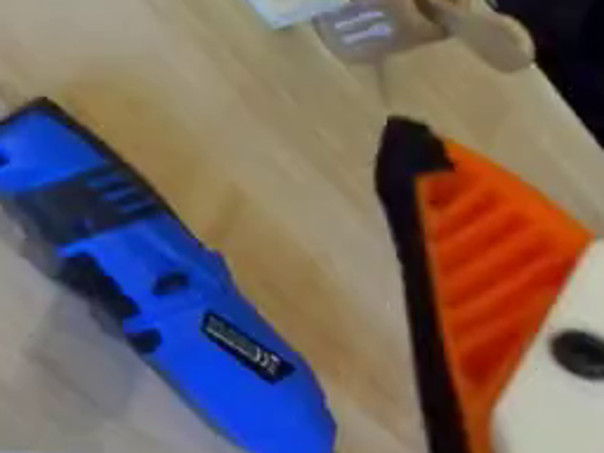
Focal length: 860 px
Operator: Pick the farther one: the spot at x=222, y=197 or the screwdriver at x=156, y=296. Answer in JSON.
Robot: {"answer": "spot at x=222, y=197"}
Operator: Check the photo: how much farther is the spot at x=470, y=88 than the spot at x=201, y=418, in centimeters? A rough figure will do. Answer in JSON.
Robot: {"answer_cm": 18}
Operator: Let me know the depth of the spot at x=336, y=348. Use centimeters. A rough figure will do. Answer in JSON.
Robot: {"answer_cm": 45}
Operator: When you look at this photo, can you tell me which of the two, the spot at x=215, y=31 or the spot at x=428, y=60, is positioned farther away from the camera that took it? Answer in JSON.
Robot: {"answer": "spot at x=428, y=60"}
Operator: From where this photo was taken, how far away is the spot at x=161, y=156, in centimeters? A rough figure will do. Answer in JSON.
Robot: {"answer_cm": 38}
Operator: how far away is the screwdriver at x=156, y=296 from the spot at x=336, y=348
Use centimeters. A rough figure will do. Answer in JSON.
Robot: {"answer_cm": 14}
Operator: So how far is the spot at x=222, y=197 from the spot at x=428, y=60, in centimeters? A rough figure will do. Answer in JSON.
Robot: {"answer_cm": 18}
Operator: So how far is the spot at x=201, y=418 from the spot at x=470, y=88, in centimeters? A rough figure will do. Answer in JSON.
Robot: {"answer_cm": 28}
